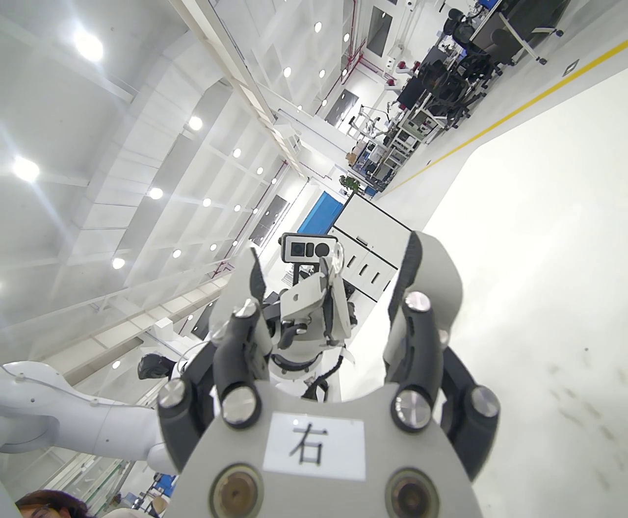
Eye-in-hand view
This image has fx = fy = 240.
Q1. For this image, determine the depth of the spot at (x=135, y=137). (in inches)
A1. approx. 125.1 inches

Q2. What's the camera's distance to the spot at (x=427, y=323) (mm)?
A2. approx. 81 millimeters

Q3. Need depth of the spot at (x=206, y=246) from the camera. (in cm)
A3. approx. 650.4 centimeters

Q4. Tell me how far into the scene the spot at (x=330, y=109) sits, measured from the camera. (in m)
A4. approx. 6.876 meters

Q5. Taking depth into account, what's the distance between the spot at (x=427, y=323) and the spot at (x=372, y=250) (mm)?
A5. approx. 2181 millimeters

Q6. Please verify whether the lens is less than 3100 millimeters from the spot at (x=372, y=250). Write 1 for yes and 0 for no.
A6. 1

